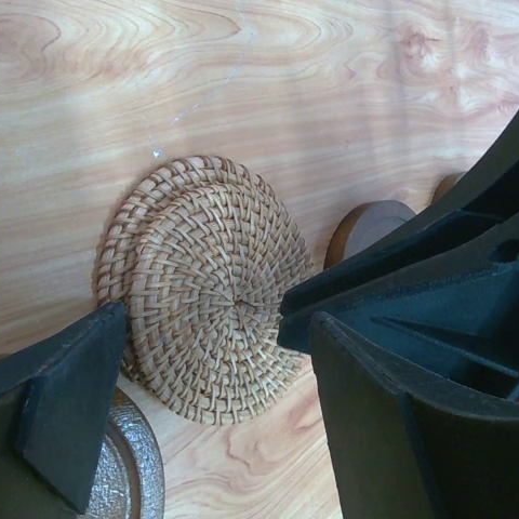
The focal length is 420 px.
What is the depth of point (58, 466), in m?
0.092
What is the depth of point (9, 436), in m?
0.069
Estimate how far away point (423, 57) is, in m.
0.303
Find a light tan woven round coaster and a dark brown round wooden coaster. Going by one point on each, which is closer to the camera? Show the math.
Light tan woven round coaster: at (223, 253), depth ≈ 17.2 cm
Dark brown round wooden coaster: at (372, 221), depth ≈ 24.4 cm
Comparison: 17.2 < 24.4
Answer: light tan woven round coaster
